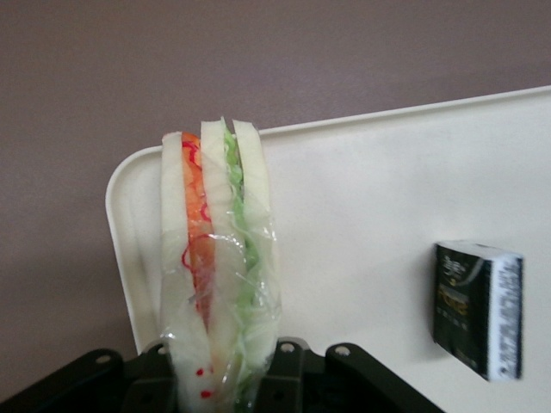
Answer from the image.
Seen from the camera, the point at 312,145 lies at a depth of 8.7 in.
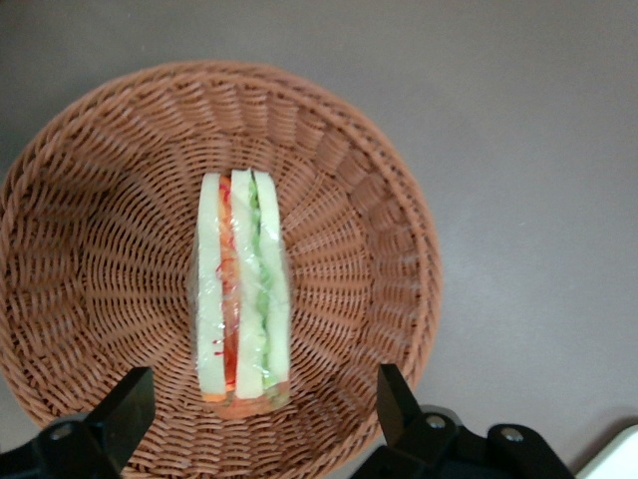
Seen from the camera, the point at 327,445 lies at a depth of 10.9 in.
